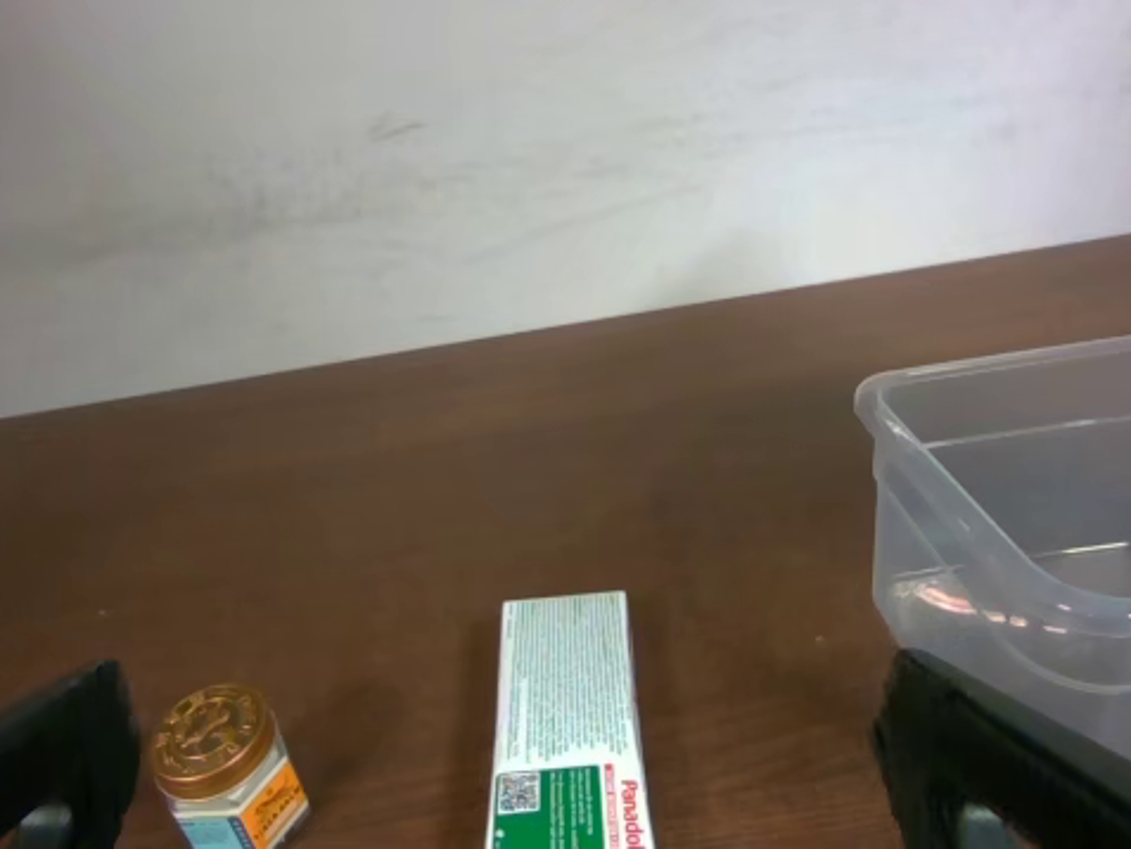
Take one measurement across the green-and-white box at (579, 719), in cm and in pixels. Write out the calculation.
Physical size ≈ 4.7 cm
Endpoints: (499, 719), (636, 719)
Apparent size = 636 - 499 = 137 px
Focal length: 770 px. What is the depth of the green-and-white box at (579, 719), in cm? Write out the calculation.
Depth = focal length × physical size / apparent size = 770 × 4.7 / 137 = 26.4 cm
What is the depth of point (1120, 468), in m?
0.308
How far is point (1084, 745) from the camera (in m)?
0.068
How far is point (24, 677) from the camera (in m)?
0.362
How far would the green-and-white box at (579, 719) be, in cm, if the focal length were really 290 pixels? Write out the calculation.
Depth = focal length × physical size / apparent size = 290 × 4.7 / 137 = 9.9 cm
